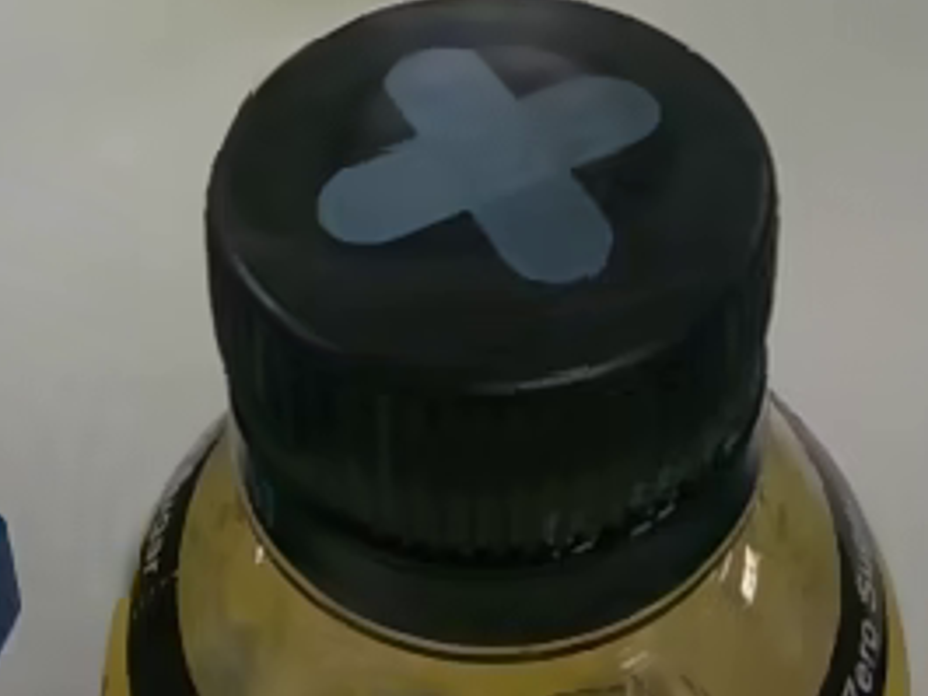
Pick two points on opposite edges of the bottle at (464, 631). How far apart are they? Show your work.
Physical size ≈ 5.7 cm
Edges: (113, 631), (898, 631)
Apparent size = 898 - 113 = 785 px
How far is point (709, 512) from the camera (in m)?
0.08
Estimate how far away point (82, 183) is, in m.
0.35
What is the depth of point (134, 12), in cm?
40.4
